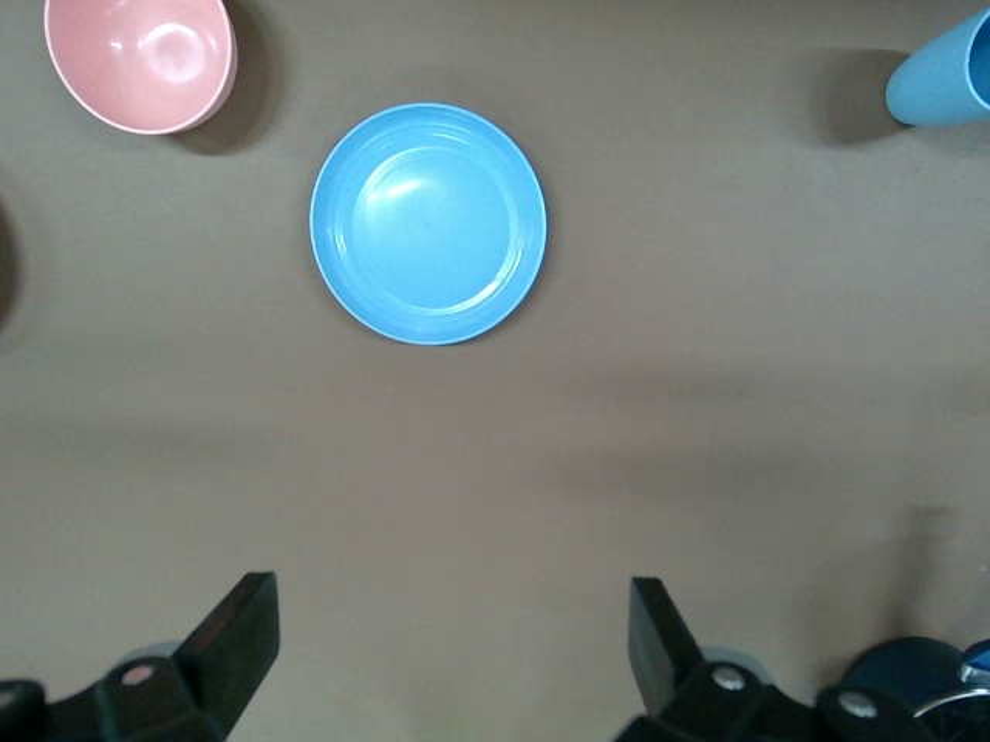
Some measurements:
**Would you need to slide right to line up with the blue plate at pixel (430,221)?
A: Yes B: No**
B

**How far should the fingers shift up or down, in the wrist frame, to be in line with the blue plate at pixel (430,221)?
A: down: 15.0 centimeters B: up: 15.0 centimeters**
B

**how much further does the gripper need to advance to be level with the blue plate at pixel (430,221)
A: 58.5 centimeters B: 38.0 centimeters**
B

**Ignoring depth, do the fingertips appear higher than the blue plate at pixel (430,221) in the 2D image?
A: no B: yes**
A

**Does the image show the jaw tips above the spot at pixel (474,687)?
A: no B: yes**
B

